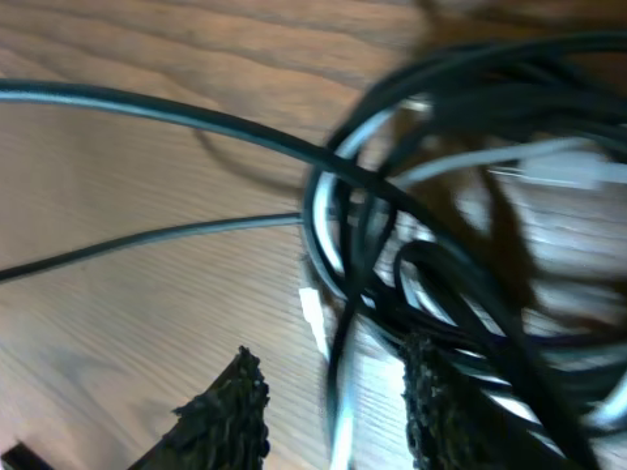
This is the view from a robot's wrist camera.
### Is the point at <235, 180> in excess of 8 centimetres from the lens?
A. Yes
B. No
A. Yes

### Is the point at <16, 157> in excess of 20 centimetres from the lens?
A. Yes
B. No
A. Yes

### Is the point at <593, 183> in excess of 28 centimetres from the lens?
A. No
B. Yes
A. No

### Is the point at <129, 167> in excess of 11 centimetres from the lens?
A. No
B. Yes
B. Yes

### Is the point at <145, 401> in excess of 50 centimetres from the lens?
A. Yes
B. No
B. No

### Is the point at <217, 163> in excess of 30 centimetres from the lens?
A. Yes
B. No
B. No

